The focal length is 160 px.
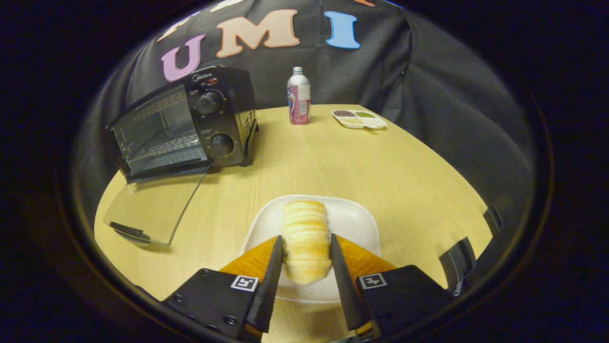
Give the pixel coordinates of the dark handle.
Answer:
[129, 232]

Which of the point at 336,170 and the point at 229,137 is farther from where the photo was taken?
the point at 336,170

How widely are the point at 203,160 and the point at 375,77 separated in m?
0.80

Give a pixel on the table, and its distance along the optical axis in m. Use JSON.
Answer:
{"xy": [333, 162], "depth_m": 0.288}

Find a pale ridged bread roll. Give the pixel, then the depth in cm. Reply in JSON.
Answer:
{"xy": [305, 224], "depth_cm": 14.5}

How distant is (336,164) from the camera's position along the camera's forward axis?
0.932 feet

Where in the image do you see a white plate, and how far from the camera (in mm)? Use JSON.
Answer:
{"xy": [356, 224], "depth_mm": 175}

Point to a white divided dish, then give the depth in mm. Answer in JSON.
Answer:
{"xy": [360, 119], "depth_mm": 438}

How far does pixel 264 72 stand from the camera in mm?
487

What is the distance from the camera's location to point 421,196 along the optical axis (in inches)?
8.64

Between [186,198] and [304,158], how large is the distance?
234 millimetres

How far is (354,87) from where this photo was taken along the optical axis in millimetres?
595

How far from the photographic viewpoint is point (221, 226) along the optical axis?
0.555ft

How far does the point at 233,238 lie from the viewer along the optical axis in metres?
0.16

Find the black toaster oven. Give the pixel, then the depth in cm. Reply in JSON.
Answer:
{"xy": [218, 119], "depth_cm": 18.4}

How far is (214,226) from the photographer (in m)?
0.17

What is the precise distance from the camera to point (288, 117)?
0.50 m

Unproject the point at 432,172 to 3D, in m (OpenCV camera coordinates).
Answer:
(0.282, -0.013, 0.273)

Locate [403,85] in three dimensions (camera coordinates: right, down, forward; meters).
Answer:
(0.525, -0.589, 0.595)

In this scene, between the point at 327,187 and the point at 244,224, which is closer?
the point at 244,224

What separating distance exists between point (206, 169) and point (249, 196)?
0.354 feet

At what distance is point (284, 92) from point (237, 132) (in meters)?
0.51

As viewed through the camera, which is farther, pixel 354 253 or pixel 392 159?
pixel 392 159
